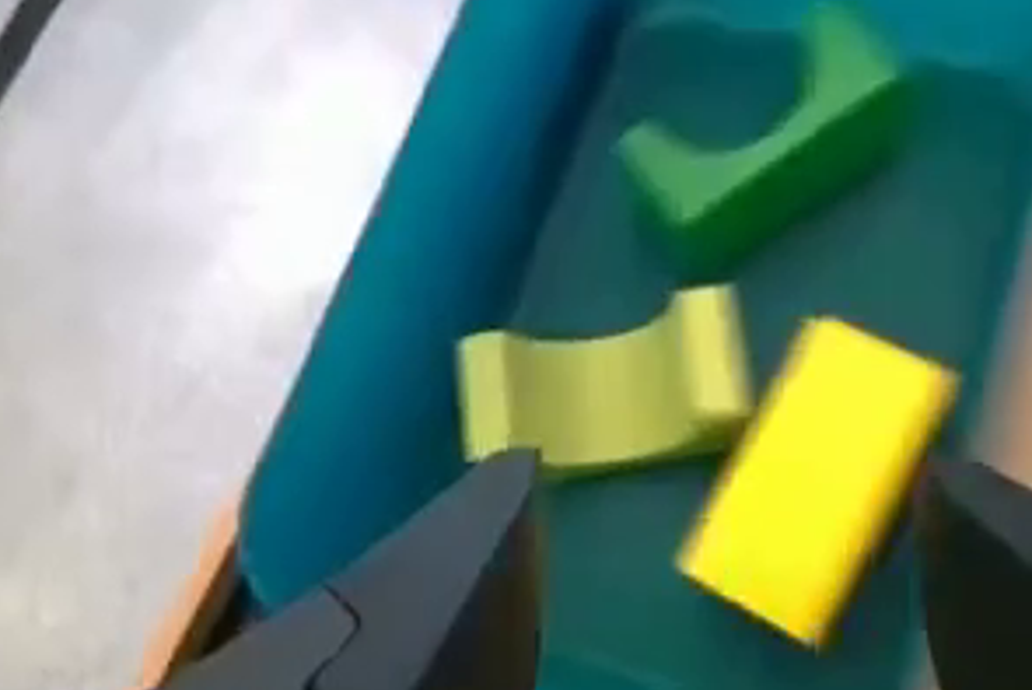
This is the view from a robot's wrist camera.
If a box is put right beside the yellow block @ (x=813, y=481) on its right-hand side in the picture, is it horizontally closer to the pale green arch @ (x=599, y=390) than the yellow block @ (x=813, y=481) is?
No.
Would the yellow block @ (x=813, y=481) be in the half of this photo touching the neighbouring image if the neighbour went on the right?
Yes.
